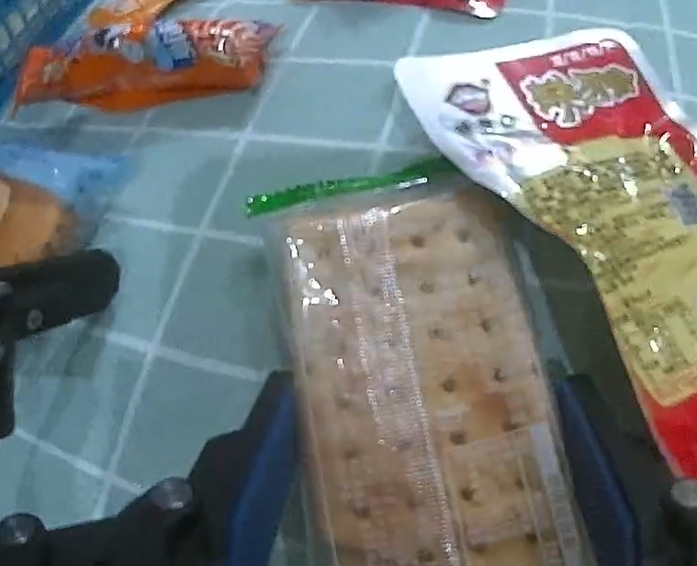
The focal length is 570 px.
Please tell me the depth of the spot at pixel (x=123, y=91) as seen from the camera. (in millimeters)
Somewhere near 190 mm.
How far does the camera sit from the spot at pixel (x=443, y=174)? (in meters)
Somewhere near 0.14 m.
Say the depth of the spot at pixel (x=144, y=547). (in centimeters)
Somewhere near 7 cm.
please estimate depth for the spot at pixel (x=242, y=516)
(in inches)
The spot at pixel (x=242, y=516) sits about 3 in away.
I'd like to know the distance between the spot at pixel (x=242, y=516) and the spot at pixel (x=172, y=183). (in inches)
I get 5 in.
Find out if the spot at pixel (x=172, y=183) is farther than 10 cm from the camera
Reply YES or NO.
YES
